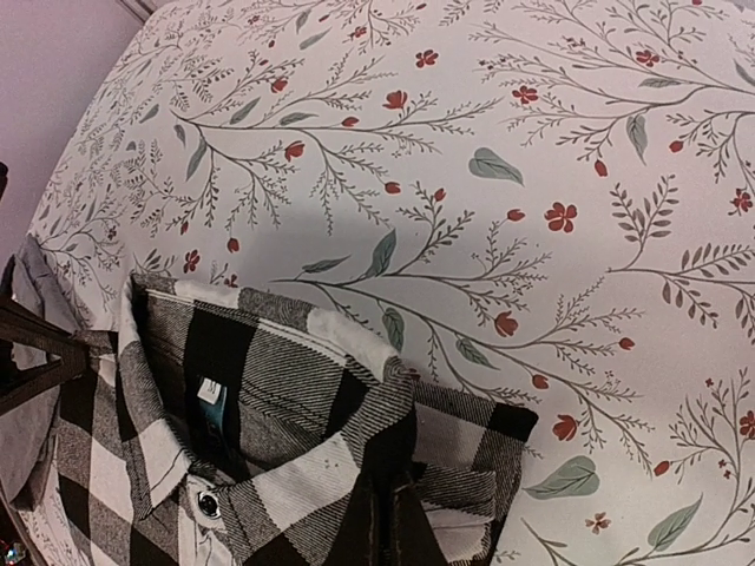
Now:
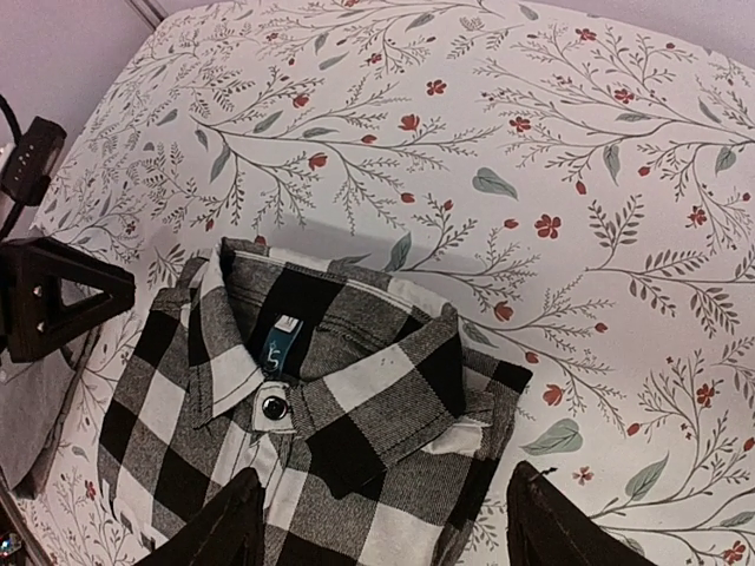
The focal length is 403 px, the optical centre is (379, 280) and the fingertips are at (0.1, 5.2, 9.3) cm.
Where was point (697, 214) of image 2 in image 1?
[742, 198]
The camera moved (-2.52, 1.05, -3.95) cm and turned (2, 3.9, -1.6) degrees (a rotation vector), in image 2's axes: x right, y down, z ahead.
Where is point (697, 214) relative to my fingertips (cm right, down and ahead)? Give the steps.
Same point in image 1: (742, 198)
Lens distortion: too large to triangulate
Estimated depth ~ 20.3 cm
Right of the camera ~ 20.7 cm
Down from the camera ~ -4.4 cm
From the fingertips = (right, down, depth) - fingertips = (20.7, -4.4, 20.3) - (0.1, 5.2, 9.3) = (20.6, -9.6, 11.0) cm
Would closing now pinch that exact spot? no
